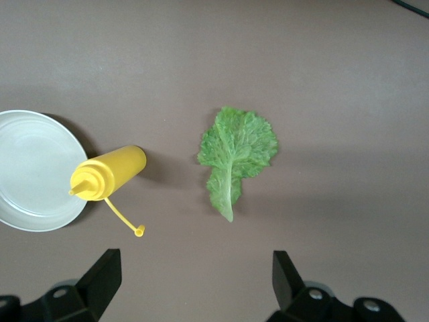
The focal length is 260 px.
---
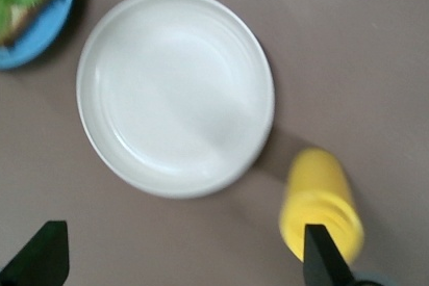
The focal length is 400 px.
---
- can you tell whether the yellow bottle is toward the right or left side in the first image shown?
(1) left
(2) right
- (1) left
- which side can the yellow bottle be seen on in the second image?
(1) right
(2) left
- (1) right
